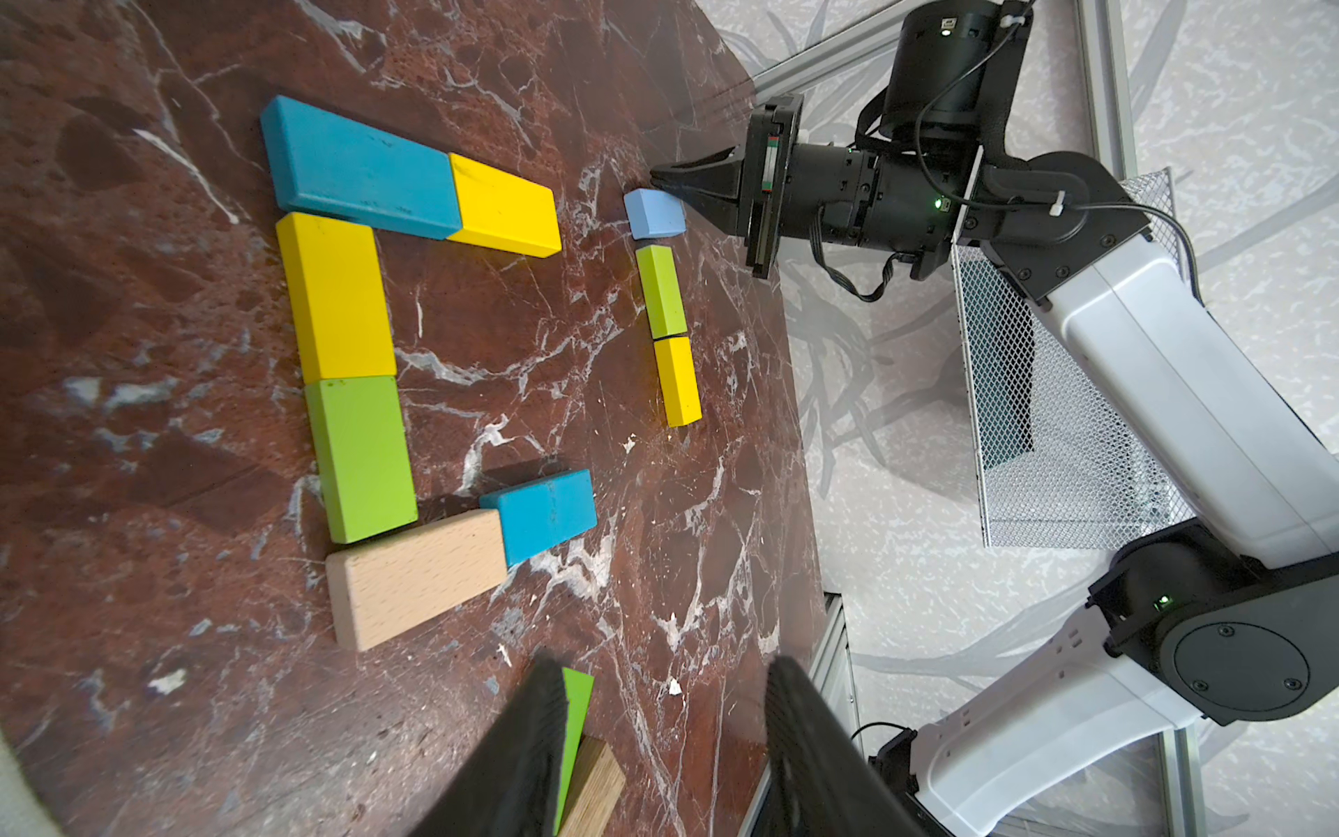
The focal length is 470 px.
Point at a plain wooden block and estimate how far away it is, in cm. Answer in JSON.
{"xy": [406, 577], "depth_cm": 16.3}
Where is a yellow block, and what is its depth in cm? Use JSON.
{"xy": [328, 248], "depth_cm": 15.4}
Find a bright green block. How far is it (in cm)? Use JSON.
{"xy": [579, 681], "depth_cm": 22.6}
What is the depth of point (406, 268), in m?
0.190
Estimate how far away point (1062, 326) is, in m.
0.271
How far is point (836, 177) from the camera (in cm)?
30.3
